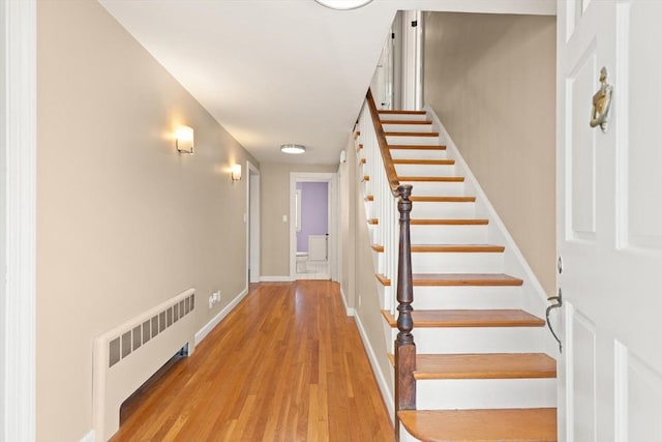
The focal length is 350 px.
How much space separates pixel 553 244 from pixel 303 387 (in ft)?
5.74

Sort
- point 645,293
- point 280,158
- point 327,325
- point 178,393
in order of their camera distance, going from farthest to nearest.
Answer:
point 280,158, point 327,325, point 178,393, point 645,293

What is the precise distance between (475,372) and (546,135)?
1299mm

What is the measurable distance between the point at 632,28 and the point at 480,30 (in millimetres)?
2520

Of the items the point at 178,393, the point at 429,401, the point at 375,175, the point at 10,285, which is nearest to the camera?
the point at 10,285

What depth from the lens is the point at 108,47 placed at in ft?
5.98

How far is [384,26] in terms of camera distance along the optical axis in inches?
75.8

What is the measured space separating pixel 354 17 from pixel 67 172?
1.55 metres

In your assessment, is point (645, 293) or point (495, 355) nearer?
point (645, 293)

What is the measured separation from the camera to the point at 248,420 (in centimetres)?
197

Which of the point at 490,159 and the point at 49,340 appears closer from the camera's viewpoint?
the point at 49,340

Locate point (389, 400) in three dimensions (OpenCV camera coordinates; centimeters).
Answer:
(34, 103, 204)

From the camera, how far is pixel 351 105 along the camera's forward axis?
10.7 feet

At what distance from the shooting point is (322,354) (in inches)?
116

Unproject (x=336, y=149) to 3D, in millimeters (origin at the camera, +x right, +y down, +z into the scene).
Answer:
(85, -1064, 5273)

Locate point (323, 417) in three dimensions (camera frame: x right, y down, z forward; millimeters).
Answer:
(-44, 1112, 2002)

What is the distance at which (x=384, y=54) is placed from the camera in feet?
19.7

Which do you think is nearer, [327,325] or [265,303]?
[327,325]

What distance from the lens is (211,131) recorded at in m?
3.59

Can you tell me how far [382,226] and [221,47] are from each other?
1.52 m

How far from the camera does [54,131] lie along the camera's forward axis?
57.6 inches

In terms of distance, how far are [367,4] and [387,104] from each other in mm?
4736

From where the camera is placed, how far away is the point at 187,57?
2312 mm
